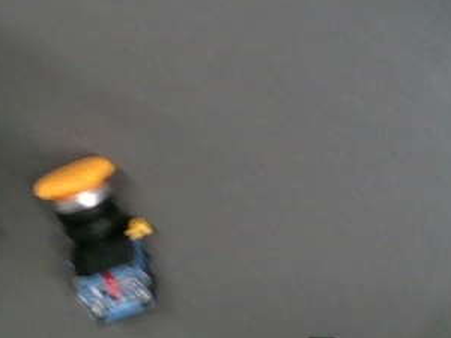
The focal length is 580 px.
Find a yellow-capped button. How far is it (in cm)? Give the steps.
Position in the image: (90, 173)
Endpoints: (35, 192), (113, 165)
Apparent size = sqrt((113 - 35)^2 + (192 - 165)^2) = 83 px
Physical size: about 4.0 cm
Distance from the camera = focal length * physical size / apparent size = 580 * 4.0 / 83 = 28.0 cm
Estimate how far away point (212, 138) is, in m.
0.299
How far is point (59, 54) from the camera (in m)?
0.295
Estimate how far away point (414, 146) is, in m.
0.296
